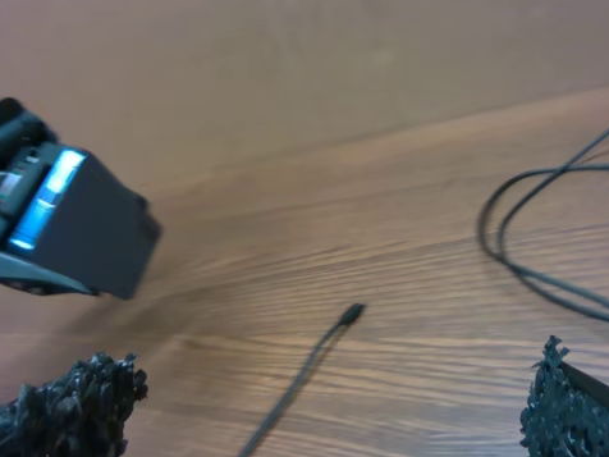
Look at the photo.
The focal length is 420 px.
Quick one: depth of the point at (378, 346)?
Estimated at 13.5 inches.
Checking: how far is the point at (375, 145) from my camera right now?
That's 24.4 inches.
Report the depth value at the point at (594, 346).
The camera is 10.5 inches from the point at (594, 346).
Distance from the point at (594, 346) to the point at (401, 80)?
About 16.9 inches apart.
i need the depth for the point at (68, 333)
Roughly 22.0 inches.
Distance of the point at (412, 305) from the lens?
Estimated at 14.2 inches.
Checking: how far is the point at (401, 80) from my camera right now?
22.8 inches from the camera.
